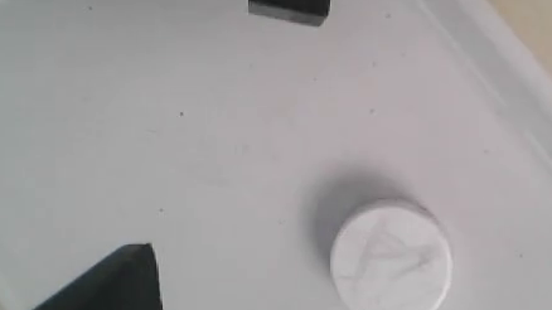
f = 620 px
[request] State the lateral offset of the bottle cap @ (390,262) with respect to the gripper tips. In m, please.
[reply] right: 0.01m
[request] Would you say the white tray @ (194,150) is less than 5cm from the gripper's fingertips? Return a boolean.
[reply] false
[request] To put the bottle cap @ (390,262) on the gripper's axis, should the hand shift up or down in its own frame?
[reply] down
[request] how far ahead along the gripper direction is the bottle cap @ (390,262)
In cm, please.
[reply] 7cm
